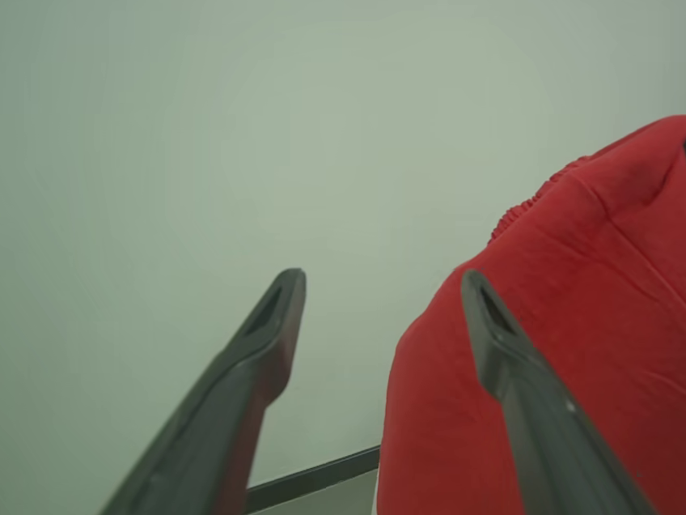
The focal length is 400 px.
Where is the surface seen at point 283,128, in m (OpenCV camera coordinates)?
(-0.065, -0.144, 0.445)

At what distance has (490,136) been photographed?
0.530 metres

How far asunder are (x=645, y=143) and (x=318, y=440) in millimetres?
631

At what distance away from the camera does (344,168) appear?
1.588ft

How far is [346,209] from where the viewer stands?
0.505 metres

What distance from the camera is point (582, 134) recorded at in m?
0.574

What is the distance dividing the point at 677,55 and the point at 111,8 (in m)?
0.779

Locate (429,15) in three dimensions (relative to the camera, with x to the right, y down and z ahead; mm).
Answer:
(100, -280, 444)

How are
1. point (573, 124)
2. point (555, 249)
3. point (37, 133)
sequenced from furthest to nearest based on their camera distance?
point (573, 124)
point (37, 133)
point (555, 249)

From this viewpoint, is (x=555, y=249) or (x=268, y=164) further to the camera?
(x=268, y=164)

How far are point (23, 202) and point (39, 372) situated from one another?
197 millimetres

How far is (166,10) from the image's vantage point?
37.2 cm

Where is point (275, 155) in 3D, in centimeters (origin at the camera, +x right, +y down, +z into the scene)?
(-7.5, -11.5, 45.3)

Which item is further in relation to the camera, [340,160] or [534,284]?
[340,160]

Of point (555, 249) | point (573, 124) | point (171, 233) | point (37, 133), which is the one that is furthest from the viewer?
point (573, 124)

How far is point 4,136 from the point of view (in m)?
0.369

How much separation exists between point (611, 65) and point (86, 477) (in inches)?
36.96

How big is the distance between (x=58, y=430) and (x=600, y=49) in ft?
2.892

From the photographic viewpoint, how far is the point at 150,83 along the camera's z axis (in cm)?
39.1

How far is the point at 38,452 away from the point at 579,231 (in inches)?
24.81

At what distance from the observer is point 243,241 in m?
0.478

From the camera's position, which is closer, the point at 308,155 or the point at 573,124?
the point at 308,155

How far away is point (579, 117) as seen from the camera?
561 millimetres
